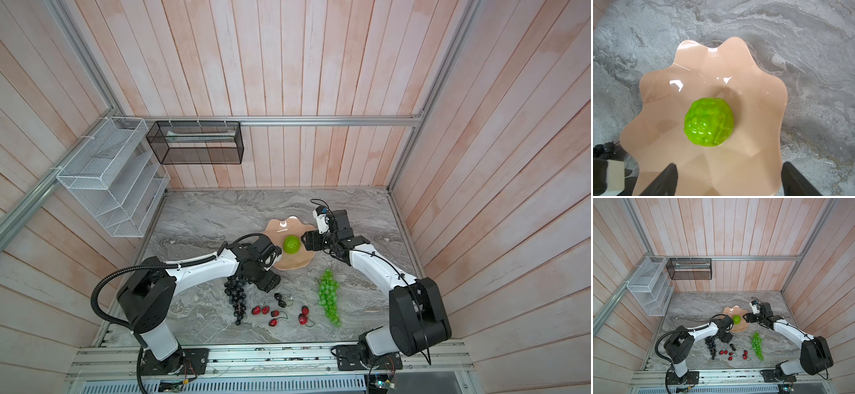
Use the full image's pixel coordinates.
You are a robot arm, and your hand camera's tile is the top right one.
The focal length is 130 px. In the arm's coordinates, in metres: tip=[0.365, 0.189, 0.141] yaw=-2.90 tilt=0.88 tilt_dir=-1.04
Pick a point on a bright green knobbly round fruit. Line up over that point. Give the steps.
Bright green knobbly round fruit: pixel (708, 122)
Going straight down, the gripper lands at: (748, 160)
Gap right in the image ≈ -0.041 m
Gap up in the image ≈ 0.043 m
Image right, in the arm's axes = (cos(yaw), sin(yaw)) = (cos(-2.90), sin(-2.90)) = (-0.971, -0.239)
Image up, in the arm's axes = (-sin(yaw), cos(yaw)) = (0.239, -0.971)
Move = gap right * image right + gap up * image up = -0.041 * (-0.971, -0.239) + 0.043 * (0.239, -0.971) = (0.050, -0.032) m
Goal = tip + move = (0.365, 0.189) + (0.050, -0.032) = (0.415, 0.157) m
Distance to move = sqrt(0.050^2 + (-0.032)^2) = 0.059 m
Lined up before the move (within 0.02 m)? 0.059 >= 0.02, so no
